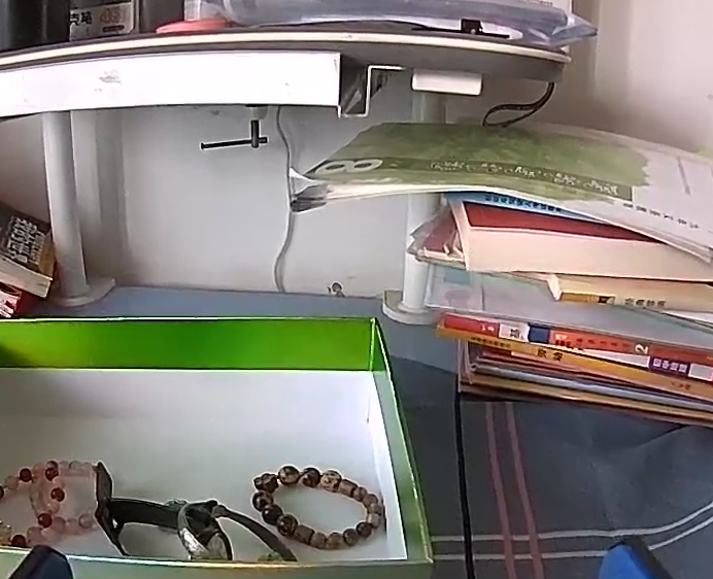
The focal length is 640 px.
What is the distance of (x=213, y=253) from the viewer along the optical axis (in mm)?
668

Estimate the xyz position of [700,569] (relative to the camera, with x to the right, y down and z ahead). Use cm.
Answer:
(17.9, 13.8, 26.9)

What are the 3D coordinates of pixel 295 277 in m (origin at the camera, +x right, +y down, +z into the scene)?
(-0.065, -0.013, 0.673)

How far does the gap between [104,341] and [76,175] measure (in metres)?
0.340

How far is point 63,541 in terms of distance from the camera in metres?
0.285

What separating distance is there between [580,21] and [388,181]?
159mm

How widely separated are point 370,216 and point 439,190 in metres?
0.299

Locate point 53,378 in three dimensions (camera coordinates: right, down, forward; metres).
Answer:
(-0.201, 0.055, 0.385)

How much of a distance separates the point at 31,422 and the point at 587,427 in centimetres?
37.5

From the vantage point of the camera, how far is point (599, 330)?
38.2 centimetres

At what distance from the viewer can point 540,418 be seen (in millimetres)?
401

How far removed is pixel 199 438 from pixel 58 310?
0.287m

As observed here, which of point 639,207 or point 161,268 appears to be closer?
point 639,207

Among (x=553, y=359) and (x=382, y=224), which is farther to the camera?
(x=382, y=224)

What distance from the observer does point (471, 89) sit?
0.343 metres

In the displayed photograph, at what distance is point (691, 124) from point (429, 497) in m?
0.490

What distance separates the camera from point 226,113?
0.612m

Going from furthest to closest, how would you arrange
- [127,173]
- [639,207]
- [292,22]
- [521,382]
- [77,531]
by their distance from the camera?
[127,173] > [521,382] > [292,22] > [639,207] > [77,531]

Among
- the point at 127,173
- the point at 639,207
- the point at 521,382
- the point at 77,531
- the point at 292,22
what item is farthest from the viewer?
the point at 127,173

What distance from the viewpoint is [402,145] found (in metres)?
0.440

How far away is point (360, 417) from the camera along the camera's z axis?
1.325 feet

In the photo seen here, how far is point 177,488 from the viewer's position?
0.337 metres

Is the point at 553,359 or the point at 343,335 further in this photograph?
the point at 553,359
